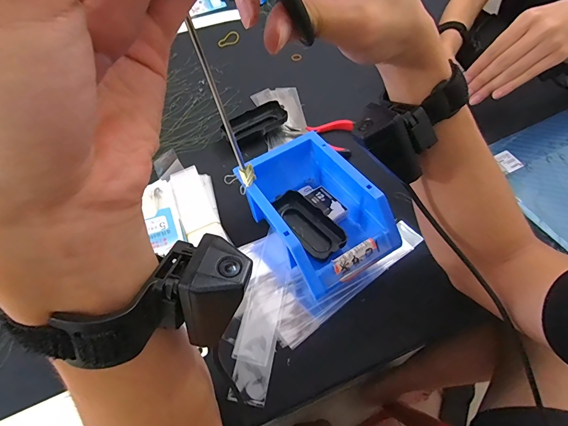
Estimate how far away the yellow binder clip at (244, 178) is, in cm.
38.1
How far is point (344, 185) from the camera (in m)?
0.367
